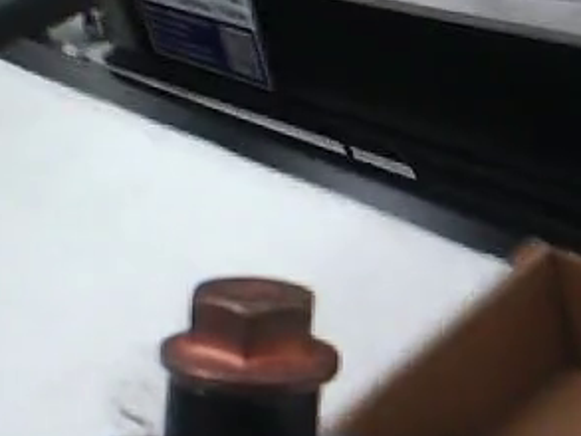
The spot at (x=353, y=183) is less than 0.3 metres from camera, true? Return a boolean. False
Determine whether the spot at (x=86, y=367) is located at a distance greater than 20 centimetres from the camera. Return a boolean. True
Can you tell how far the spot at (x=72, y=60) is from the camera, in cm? Approximately 59.1 centimetres.
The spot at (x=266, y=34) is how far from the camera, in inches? Around 21.2 inches.
